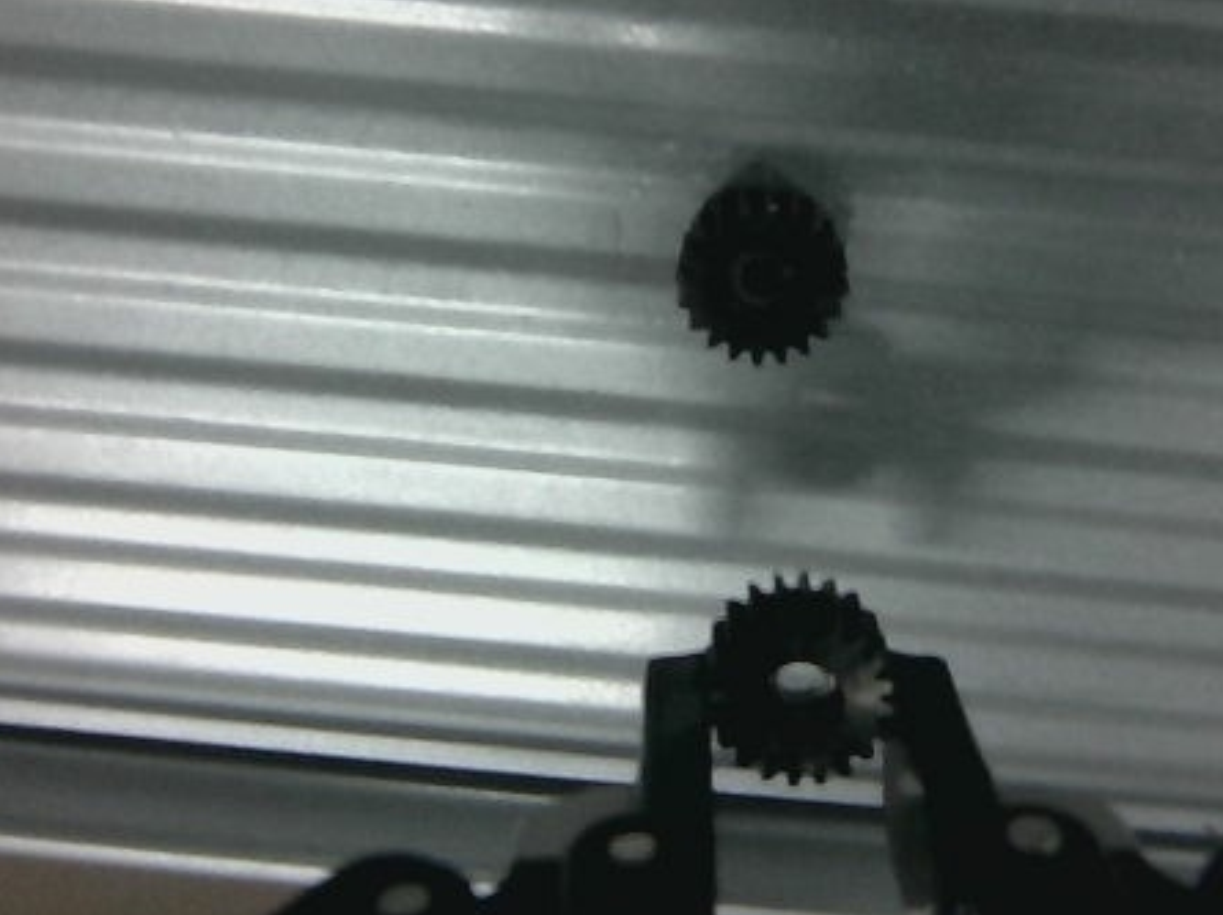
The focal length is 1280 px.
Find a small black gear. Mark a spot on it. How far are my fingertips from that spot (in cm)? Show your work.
Where the fingertips would meet: at (795, 740), depth ≈ 16.0 cm
Small black gear: at (795, 658), depth ≈ 14.8 cm
Ahead = object depth - fingertip depth = 14.8 - 16.0 = -1.2 cm
Right of the fingertips ≈ -0.1 cm
Down from the fingertips ≈ -1.4 cm
Distance = sqrt(ahead^2 + right^2 + down^2) = sqrt((-1.2)^2 + (-0.1)^2 + (-1.4)^2) = 1.8 cm
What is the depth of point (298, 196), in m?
0.168
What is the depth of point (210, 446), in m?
0.179
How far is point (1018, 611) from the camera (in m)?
0.184
